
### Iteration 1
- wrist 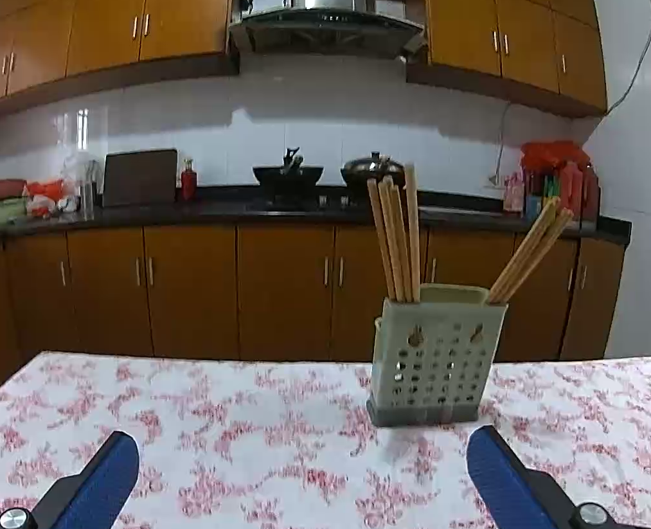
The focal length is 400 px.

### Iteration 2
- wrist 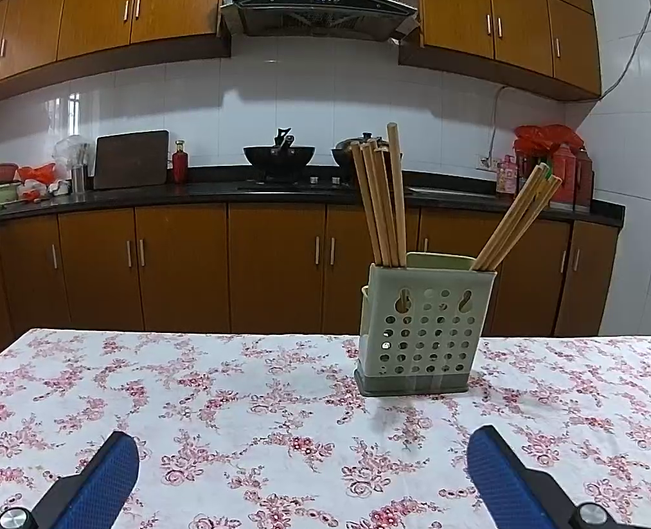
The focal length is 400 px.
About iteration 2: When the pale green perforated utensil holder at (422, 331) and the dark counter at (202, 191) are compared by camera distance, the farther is the dark counter.
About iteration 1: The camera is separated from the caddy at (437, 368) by 0.39 m.
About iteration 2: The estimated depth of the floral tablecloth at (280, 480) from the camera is 0.27 m.
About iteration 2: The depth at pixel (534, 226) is 1.62 m.
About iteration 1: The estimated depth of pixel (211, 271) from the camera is 1.52 m.
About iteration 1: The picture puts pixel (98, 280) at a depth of 1.47 m.
